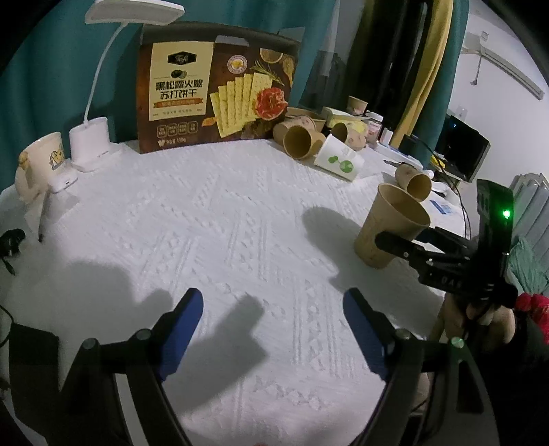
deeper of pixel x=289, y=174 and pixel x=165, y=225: pixel x=289, y=174
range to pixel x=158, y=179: 272 mm
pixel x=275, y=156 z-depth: 394 mm
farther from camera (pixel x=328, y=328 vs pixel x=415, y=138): pixel x=415, y=138
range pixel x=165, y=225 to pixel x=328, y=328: 198 mm
